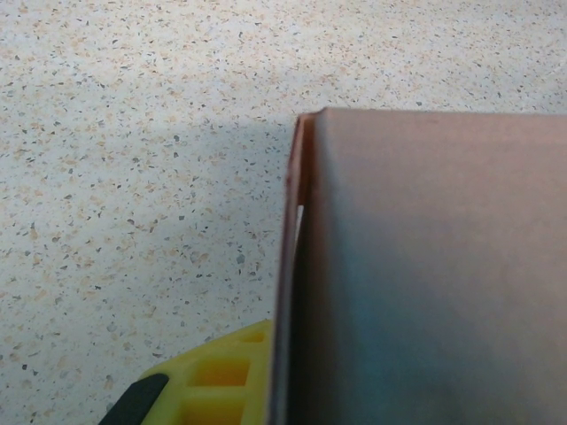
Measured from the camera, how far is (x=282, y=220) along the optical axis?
0.192 m

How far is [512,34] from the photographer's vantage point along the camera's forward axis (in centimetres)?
30.1

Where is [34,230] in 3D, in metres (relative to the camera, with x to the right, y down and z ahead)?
(-0.125, 0.009, 0.171)

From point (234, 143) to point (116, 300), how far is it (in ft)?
0.354

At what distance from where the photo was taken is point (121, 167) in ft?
0.630

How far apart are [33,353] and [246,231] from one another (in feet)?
0.359

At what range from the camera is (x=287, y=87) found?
0.236m

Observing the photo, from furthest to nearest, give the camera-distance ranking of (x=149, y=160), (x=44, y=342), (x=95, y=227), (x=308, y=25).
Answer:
1. (x=308, y=25)
2. (x=149, y=160)
3. (x=95, y=227)
4. (x=44, y=342)

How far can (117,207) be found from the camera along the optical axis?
0.182 metres

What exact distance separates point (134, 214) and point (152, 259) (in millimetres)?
28

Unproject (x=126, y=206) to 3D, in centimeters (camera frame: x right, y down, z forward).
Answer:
(-8.4, -0.3, 18.3)

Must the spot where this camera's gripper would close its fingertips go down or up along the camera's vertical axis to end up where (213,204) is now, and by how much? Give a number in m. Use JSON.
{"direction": "up", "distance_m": 0.038}

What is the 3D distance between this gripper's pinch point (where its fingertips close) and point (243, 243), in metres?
0.095

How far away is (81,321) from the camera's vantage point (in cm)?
15.6

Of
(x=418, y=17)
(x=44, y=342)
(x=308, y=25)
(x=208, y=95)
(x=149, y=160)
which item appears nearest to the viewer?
(x=44, y=342)

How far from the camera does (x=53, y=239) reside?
17.0 centimetres

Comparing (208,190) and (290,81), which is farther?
(290,81)

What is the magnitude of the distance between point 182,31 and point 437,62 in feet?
0.641

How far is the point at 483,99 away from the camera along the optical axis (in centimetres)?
25.9

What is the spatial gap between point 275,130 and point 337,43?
0.101 m

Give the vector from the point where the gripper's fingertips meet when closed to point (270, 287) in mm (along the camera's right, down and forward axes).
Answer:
(-8, 4, 82)

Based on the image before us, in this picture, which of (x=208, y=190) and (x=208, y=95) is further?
(x=208, y=95)

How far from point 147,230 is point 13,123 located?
0.340 feet

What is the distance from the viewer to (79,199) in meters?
0.181

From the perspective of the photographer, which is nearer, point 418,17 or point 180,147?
point 180,147

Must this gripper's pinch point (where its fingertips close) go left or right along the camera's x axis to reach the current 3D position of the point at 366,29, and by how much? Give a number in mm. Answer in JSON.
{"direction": "right", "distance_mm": 65}

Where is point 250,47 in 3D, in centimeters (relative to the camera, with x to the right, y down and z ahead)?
(-2.4, -11.9, 24.7)
